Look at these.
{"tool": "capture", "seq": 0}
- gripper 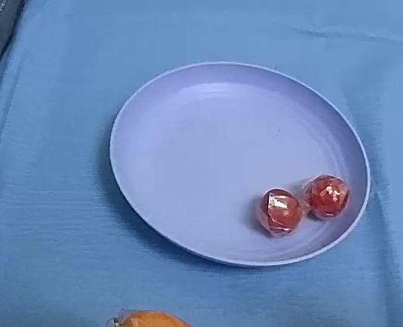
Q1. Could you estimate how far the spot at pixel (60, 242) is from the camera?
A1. 29.9 centimetres

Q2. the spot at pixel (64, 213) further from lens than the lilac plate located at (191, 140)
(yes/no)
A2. No

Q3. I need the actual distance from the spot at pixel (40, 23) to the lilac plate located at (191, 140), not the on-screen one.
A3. 22.8 centimetres

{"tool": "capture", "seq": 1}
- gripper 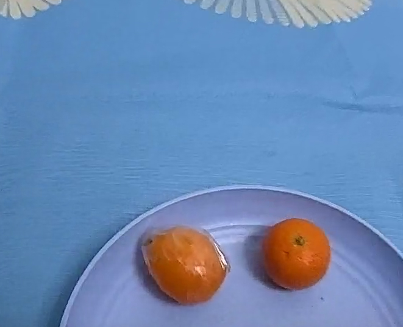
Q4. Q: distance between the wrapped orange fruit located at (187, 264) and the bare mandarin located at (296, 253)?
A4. 5.6 centimetres

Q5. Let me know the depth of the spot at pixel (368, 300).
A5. 23.0 centimetres

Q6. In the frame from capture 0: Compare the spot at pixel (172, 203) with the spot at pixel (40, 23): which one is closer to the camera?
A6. The spot at pixel (172, 203)

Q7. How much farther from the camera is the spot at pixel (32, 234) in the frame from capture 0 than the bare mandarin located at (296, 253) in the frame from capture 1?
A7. 7.7 centimetres

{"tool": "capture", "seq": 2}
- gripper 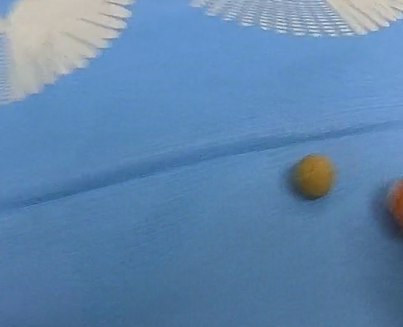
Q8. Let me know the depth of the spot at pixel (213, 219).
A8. 27.3 centimetres

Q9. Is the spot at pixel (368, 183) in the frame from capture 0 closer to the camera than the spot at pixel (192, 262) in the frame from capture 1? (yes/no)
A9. No

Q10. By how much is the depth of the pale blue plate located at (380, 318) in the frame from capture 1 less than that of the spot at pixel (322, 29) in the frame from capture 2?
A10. 16.1 centimetres

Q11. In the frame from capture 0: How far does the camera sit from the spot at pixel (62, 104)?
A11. 38.3 centimetres

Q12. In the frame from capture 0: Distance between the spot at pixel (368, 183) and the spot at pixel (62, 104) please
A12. 26.1 centimetres

